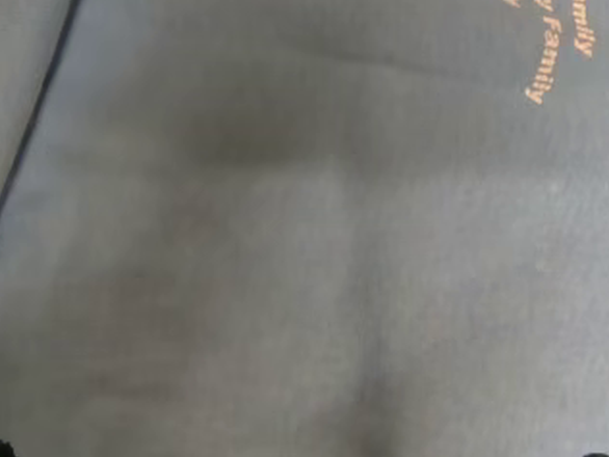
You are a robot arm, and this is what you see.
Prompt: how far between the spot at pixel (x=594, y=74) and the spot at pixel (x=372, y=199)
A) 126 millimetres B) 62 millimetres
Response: B) 62 millimetres

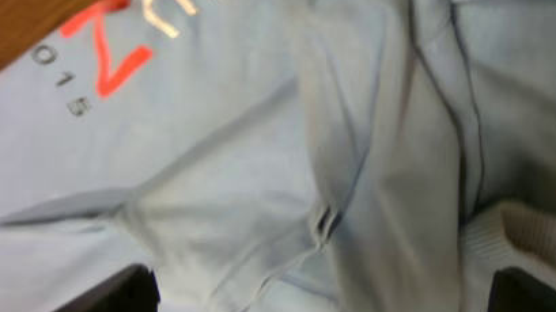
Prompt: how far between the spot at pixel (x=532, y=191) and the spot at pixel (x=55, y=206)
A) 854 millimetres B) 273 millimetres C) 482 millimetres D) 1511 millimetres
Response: B) 273 millimetres

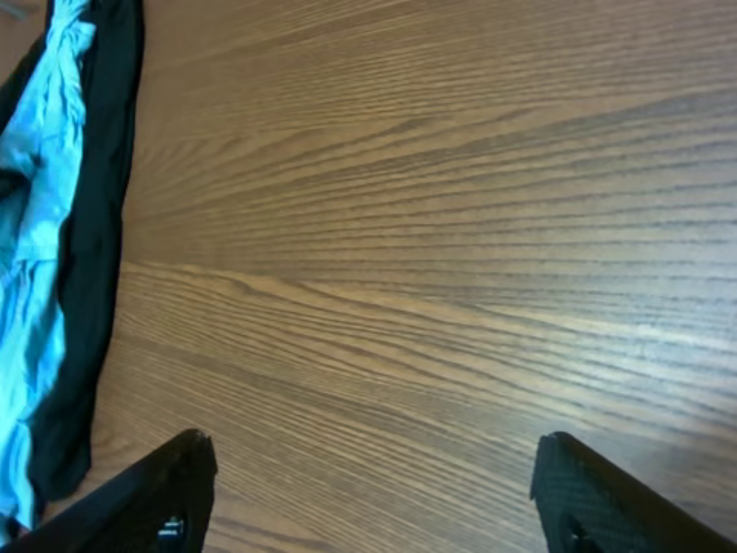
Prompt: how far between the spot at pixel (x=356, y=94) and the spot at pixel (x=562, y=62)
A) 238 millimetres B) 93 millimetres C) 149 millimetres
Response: C) 149 millimetres

